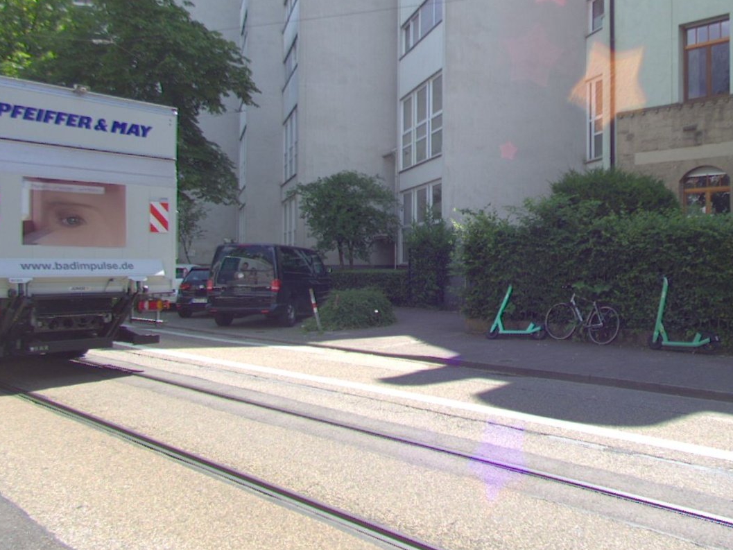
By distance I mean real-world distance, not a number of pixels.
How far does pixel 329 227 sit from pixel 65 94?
1716cm

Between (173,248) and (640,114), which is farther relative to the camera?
(640,114)

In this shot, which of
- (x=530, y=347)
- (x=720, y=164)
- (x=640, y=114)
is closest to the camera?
(x=530, y=347)

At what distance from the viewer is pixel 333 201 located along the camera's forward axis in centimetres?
2540

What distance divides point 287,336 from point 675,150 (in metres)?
10.4

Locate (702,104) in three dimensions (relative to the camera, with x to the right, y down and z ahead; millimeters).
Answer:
(8242, -4069, 15877)

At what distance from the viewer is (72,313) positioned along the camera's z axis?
27.1 feet

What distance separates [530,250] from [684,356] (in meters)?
3.73

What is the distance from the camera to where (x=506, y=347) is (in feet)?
38.1

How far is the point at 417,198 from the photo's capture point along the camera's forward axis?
2642cm

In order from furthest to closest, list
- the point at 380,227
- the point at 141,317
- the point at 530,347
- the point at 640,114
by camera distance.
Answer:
the point at 380,227, the point at 640,114, the point at 530,347, the point at 141,317

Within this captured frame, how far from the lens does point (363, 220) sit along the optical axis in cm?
2538

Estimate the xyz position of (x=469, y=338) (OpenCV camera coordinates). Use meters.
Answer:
(1.99, 1.18, 13.13)

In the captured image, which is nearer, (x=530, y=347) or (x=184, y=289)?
(x=184, y=289)

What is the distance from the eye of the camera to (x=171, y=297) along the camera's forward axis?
8790 mm

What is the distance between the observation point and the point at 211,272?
931cm

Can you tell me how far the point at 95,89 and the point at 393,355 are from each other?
5963 mm

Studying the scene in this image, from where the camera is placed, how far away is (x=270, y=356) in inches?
472

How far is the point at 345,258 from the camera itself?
82.5ft

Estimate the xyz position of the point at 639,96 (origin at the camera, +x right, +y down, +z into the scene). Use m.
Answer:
(7.17, -4.56, 17.19)

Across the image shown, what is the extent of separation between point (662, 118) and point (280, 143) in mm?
21190

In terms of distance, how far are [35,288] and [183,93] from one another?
9.50ft
